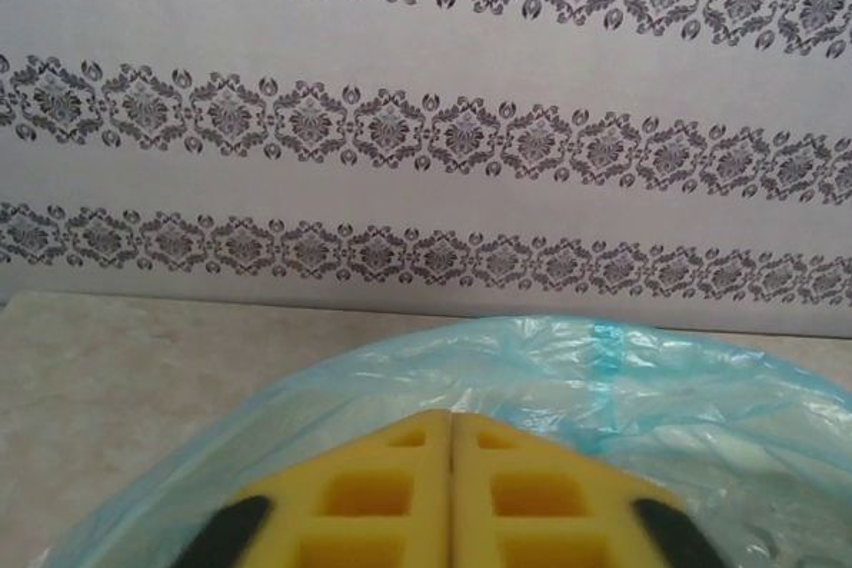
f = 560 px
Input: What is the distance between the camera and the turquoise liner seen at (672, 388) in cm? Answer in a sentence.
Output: From the look of it, the turquoise liner seen at (672, 388) is 19.5 centimeters from the camera.
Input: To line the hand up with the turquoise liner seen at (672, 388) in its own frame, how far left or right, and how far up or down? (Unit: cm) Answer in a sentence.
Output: To line the gripper up with the turquoise liner seen at (672, 388) in its own frame, it should move 7.7 centimeters right and 6.1 centimeters down.
